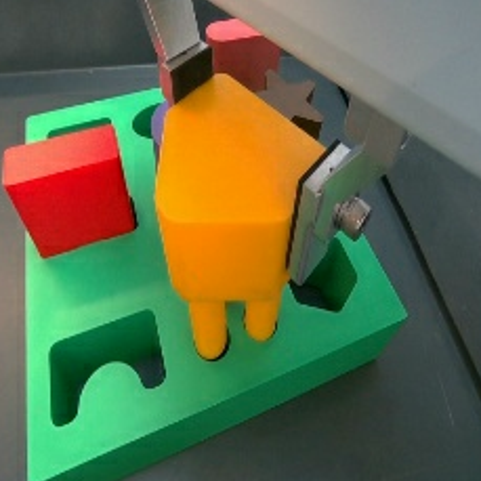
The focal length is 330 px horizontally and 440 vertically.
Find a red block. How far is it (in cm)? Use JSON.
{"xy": [70, 192], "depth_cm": 19.3}
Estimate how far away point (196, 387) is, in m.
0.183
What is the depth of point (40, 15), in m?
0.364
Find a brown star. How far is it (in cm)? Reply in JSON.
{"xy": [293, 101], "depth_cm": 22.2}
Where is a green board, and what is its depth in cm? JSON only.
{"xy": [118, 385], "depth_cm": 18.2}
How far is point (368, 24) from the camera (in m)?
0.060
